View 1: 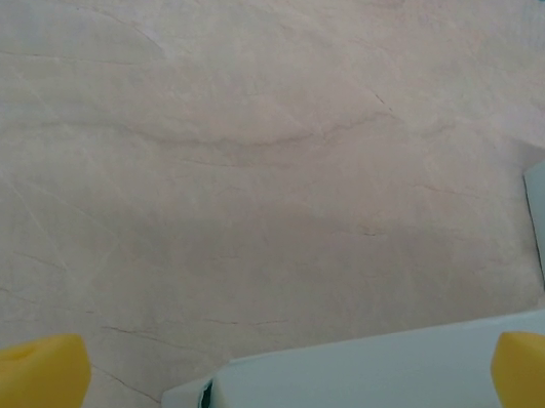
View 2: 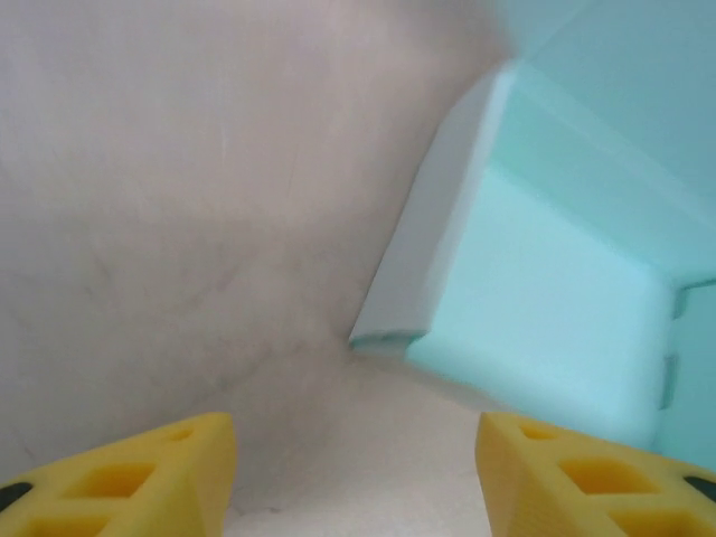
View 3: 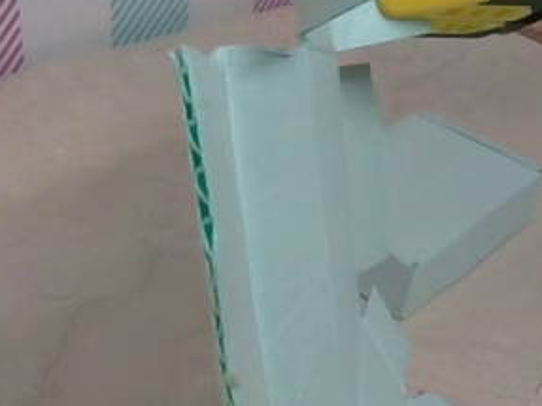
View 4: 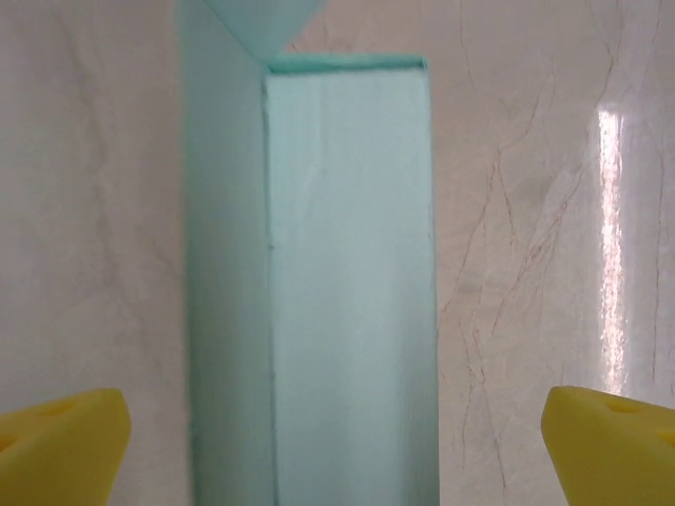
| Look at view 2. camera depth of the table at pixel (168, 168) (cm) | 14.3 |
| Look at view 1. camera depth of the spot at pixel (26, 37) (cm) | 23.2 |
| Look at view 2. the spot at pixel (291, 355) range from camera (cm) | 14.4 |
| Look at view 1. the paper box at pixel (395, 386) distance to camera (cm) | 12.0 |
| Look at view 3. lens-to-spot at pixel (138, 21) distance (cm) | 69.2 |
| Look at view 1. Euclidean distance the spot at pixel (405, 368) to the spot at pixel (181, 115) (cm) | 18.6 |
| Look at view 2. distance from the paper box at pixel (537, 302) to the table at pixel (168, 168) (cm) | 15.2 |
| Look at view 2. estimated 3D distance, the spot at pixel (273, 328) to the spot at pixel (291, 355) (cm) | 1.1 |
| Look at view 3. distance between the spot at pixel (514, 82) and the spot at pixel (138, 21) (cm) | 35.3 |
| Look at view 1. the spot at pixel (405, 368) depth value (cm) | 12.6 |
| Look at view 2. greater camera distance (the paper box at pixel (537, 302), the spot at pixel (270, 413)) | paper box at pixel (537, 302) |
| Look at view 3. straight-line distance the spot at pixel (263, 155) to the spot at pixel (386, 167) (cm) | 37.8 |
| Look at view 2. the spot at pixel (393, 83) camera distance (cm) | 18.4 |
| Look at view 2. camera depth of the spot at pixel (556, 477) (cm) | 6.4 |
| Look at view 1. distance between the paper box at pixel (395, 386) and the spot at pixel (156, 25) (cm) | 25.3 |
